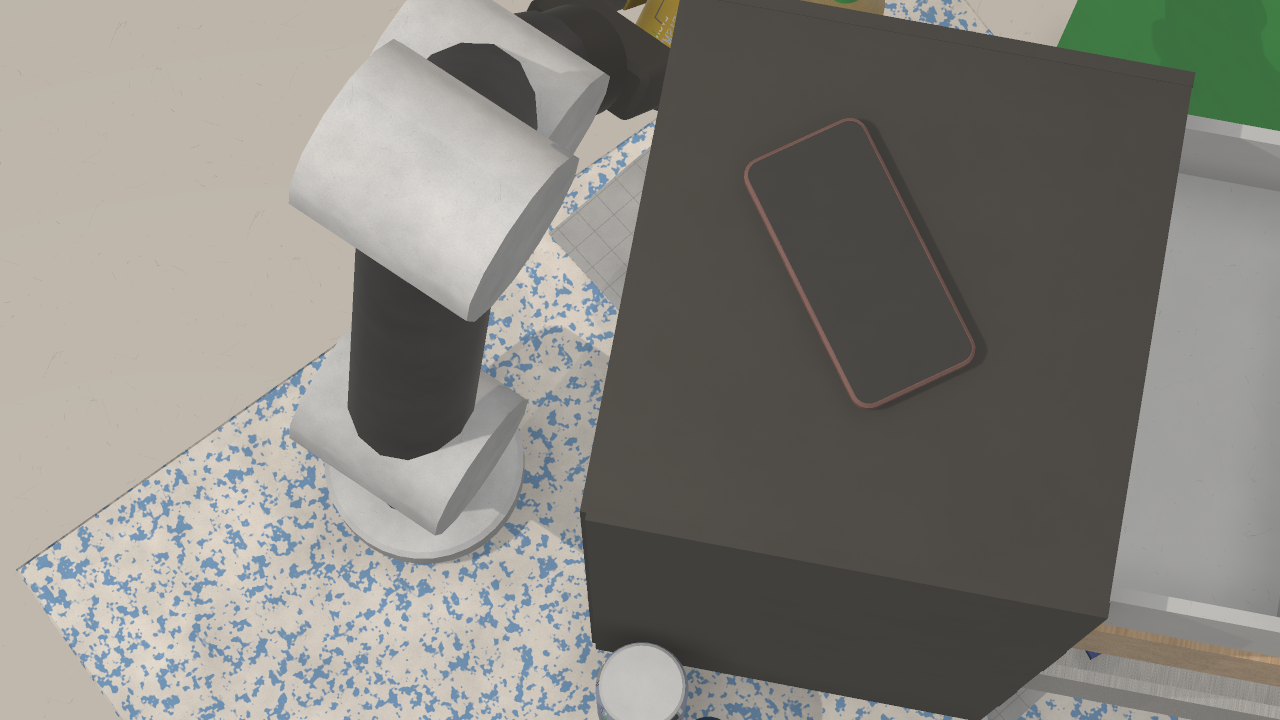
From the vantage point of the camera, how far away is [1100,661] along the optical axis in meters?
2.131

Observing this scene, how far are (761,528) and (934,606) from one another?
128 millimetres

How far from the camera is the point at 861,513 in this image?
1.661 m

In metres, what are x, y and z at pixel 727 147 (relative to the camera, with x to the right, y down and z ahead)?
(0.047, -0.115, 1.700)

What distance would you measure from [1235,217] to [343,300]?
1525 millimetres

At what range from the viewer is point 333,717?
2.255 meters

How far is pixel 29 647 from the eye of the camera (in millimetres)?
3126

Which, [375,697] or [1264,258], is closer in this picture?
[1264,258]

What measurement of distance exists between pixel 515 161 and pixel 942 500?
0.290 meters

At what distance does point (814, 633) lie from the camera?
194.1 centimetres

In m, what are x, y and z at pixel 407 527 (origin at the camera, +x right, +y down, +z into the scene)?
(-0.166, 0.119, 2.247)

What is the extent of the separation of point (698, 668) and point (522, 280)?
0.313 metres

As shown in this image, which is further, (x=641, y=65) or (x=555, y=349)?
(x=555, y=349)

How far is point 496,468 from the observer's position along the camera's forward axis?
2256 mm

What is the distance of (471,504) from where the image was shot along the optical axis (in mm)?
2250

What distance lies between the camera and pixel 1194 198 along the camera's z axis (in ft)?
5.966

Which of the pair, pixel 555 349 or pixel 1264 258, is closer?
pixel 1264 258
